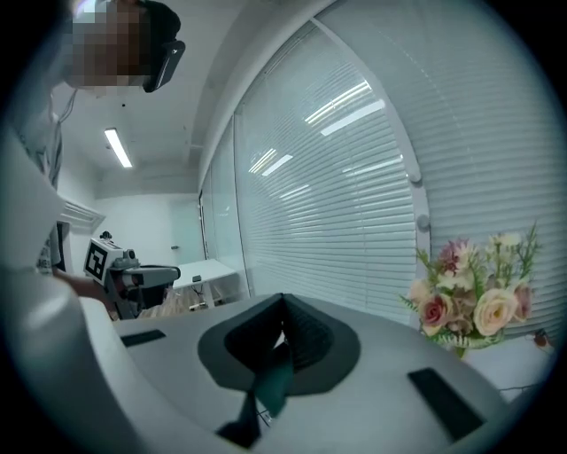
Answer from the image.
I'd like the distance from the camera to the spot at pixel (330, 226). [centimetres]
About 47.9 centimetres from the camera.
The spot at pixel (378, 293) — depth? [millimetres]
The depth is 350 millimetres.
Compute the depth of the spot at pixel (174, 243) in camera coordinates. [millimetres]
It's about 2873 millimetres away.
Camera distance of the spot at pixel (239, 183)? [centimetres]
105.5 centimetres.
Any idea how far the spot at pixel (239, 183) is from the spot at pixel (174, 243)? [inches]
roughly 124.6 inches
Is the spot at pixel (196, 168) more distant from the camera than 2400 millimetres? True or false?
True
